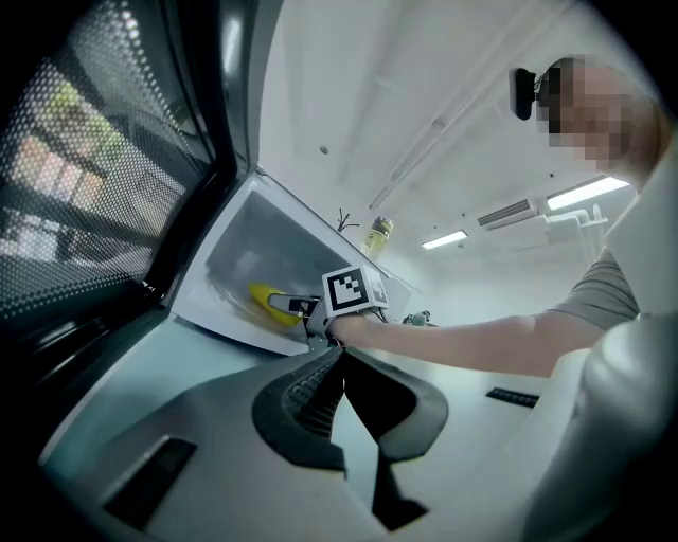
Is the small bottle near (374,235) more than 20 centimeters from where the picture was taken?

Yes

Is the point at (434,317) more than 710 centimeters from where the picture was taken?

No

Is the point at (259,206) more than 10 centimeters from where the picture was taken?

Yes

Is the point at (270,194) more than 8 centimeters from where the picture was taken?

Yes

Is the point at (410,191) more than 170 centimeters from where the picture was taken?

Yes

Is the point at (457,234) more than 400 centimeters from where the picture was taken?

No

